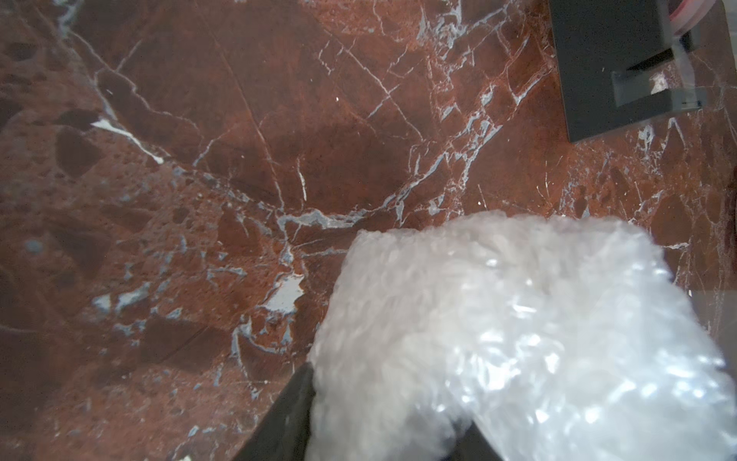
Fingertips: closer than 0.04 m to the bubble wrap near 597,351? nope
